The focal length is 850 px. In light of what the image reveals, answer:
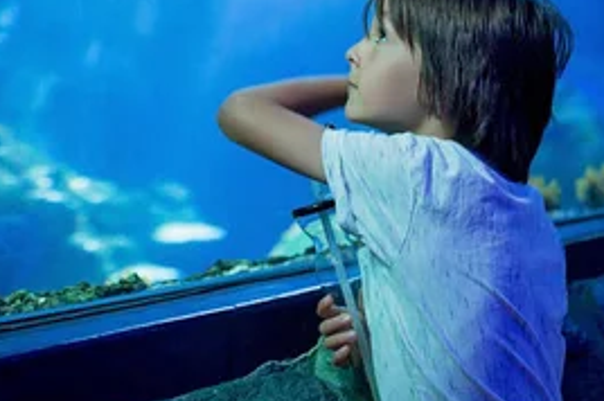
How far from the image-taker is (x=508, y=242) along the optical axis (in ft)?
5.07

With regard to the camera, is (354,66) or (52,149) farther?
(52,149)

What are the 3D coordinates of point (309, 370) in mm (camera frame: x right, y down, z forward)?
(20, 407, 2127)

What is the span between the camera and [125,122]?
4378 centimetres

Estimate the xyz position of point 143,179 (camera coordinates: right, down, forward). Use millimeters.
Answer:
(-7780, -1102, 42167)

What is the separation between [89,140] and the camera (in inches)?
1566

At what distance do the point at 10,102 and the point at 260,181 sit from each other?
10703 millimetres

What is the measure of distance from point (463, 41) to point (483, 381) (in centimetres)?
61

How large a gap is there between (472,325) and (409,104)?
43 cm

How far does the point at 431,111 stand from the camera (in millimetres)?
1628

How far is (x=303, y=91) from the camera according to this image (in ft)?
6.04

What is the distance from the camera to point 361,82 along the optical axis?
1680 millimetres

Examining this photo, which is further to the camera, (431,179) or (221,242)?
(221,242)

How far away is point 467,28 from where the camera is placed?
1571 mm

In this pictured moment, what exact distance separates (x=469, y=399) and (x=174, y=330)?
2.68ft

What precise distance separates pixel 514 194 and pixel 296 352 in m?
0.91

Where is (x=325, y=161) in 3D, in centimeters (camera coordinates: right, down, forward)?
(5, -8, 163)

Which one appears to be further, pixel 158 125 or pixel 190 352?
pixel 158 125

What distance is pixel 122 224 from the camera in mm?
16973

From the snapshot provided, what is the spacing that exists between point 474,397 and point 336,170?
1.54ft

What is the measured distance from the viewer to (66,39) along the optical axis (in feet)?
116

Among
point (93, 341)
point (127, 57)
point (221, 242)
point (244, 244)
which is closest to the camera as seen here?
point (93, 341)

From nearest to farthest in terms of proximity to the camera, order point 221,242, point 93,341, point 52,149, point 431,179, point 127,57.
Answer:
point 431,179
point 93,341
point 221,242
point 52,149
point 127,57
